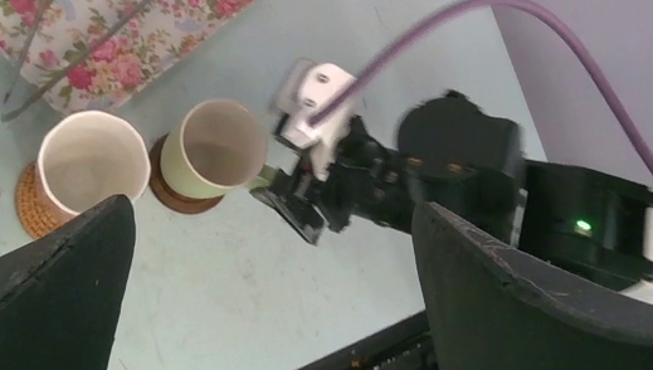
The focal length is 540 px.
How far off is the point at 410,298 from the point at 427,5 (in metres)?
0.428

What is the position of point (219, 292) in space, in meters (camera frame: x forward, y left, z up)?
(0.551, 0.110, -0.109)

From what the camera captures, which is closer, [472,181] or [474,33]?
[472,181]

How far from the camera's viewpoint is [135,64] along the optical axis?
1.787ft

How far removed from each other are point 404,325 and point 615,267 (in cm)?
36.5

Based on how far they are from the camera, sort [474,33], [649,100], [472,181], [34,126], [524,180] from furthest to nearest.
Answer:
[474,33] → [649,100] → [34,126] → [524,180] → [472,181]

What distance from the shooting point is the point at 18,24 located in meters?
0.488

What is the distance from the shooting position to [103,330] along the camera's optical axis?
0.133 meters

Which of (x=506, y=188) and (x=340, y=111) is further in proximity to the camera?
(x=340, y=111)

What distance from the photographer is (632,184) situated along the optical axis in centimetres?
36.0

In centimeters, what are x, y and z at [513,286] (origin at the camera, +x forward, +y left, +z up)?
(9.4, -3.1, -1.7)

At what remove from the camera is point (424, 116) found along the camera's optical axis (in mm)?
326

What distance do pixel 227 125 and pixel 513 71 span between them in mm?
569

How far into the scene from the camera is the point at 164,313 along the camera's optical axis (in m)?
0.517

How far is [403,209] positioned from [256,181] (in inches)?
6.12

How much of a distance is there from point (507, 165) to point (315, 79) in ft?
0.417

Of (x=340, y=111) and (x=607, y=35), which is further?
(x=607, y=35)

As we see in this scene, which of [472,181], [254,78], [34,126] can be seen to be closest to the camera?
[472,181]

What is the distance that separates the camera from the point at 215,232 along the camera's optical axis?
561 millimetres

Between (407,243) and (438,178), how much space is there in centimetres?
39.4

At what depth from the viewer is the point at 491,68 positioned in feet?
2.814

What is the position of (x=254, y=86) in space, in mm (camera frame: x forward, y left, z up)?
(622, 85, 116)

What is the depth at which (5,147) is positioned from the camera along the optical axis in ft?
1.530
